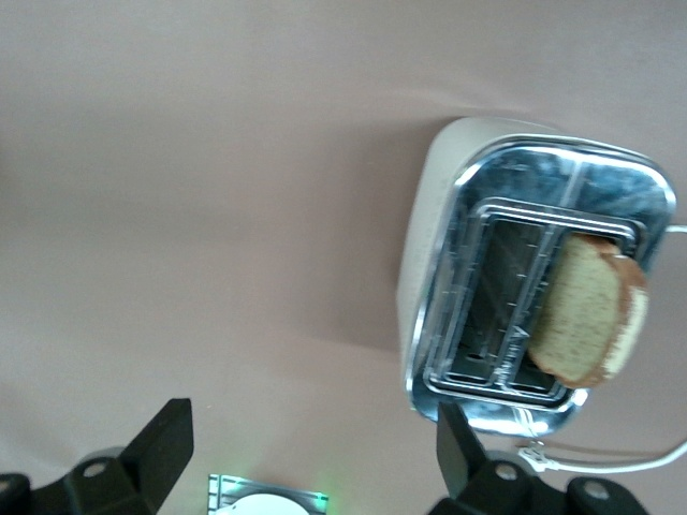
What's nearer the camera in this picture, point (655, 64) or point (470, 433)? Answer in JSON.
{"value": "point (470, 433)"}
Tell me the distance between the camera and the bread. I need it in inches. No need to be exact. Answer in JSON.
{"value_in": 11}
